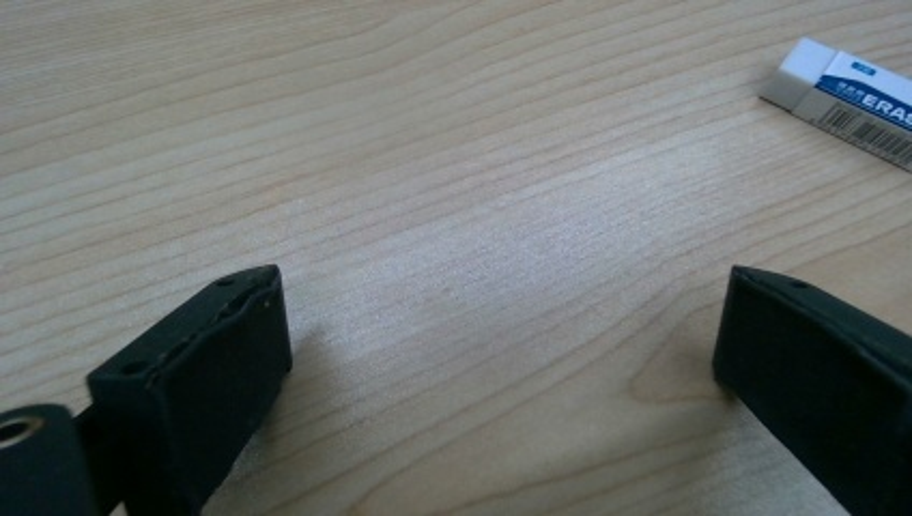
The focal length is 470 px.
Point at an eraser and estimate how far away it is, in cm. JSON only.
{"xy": [839, 91], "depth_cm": 11.9}
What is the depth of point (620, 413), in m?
0.094
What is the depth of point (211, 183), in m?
0.119
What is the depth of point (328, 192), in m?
0.118
